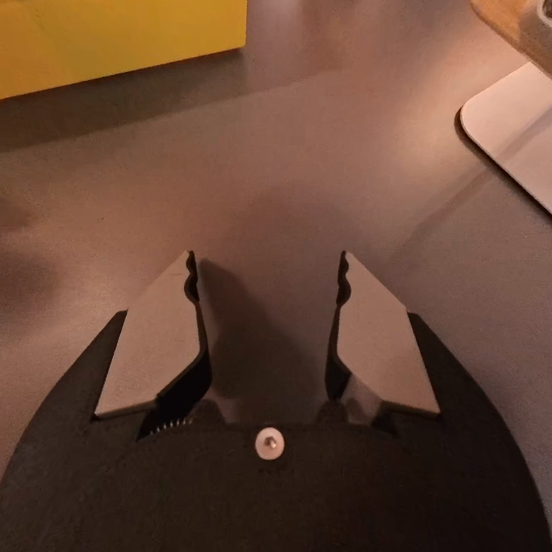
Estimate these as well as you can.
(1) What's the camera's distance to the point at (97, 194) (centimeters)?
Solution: about 16.3 cm
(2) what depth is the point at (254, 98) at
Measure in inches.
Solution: about 7.7 in
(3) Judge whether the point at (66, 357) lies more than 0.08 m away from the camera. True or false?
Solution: true
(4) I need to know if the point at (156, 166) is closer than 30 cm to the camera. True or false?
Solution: true
